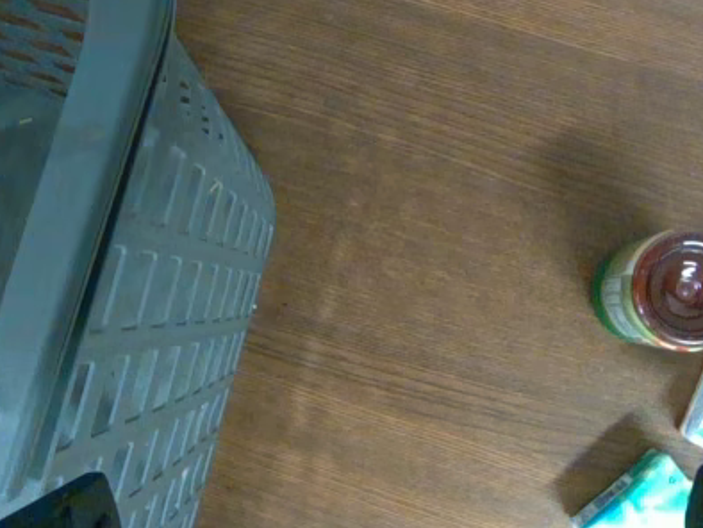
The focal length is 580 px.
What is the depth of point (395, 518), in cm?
39.5
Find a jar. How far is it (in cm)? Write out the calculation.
Position in the image: (687, 288)
Edge pixels: (664, 349), (683, 233)
Apparent size = sqrt((683 - 664)^2 + (349 - 233)^2) = 118 px
True size ≈ 6.4 cm
Distance = focal length * true size / apparent size = 580 * 6.4 / 118 = 31.5 cm
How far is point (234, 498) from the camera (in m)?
0.402
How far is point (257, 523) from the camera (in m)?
0.400
